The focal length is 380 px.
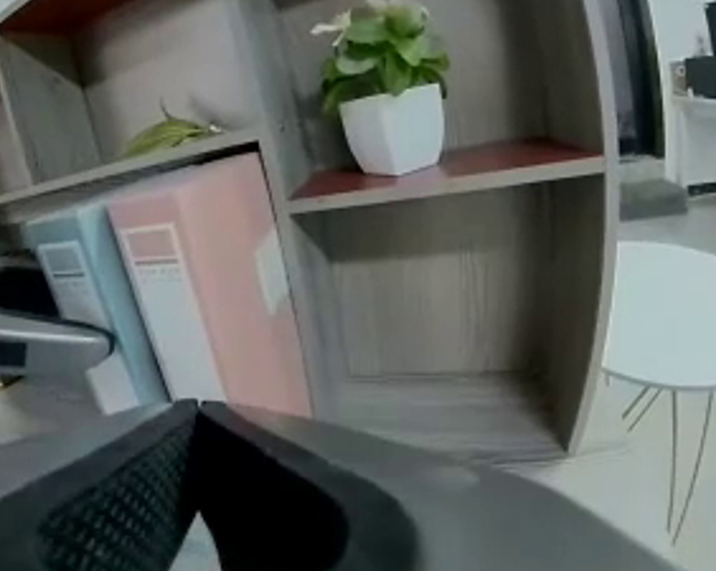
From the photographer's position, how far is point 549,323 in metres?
0.455

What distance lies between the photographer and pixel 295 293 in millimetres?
345

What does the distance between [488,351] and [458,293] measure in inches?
3.57

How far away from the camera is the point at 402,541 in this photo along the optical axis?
5.8cm

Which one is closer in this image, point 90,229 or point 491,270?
point 90,229

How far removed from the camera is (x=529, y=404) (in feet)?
1.512

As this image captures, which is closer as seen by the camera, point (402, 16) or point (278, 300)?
point (402, 16)

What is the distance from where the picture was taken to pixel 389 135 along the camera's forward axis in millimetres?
303

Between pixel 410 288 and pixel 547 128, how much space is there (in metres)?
0.227

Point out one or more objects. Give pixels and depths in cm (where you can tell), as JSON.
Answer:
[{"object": "pink folder", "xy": [209, 285], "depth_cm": 22.1}, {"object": "blue folder", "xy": [74, 305], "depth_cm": 20.5}, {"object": "round white table", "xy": [691, 323]}, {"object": "potted plant", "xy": [392, 90], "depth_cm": 28.0}]

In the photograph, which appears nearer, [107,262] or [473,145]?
[107,262]

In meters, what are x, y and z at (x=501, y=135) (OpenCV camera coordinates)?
(0.155, -0.147, 0.397)

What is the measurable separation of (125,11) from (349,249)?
1.381ft

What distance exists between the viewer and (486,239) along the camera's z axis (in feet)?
1.467

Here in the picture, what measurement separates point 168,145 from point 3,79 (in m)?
0.233

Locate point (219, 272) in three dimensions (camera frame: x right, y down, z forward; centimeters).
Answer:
(-8.6, -0.7, 23.5)

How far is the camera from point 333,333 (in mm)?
465

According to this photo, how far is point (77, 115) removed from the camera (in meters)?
0.388
